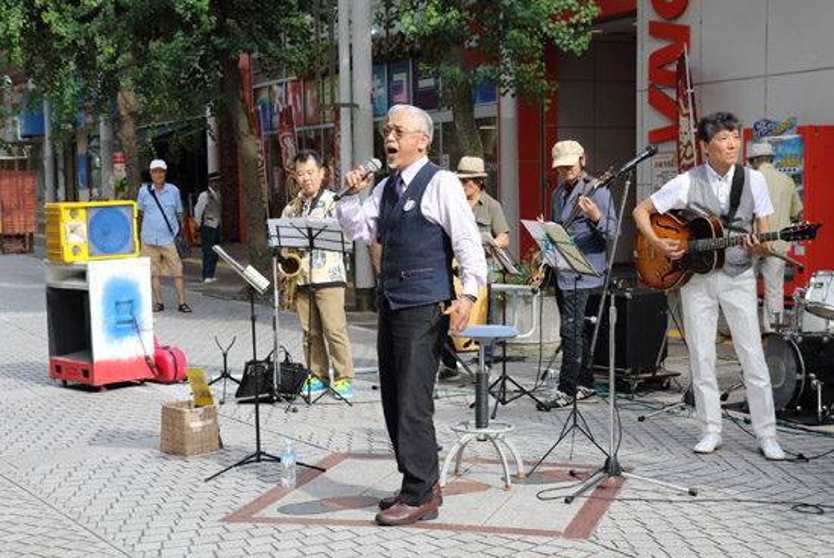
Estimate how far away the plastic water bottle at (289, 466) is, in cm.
630.5
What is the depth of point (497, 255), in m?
8.516
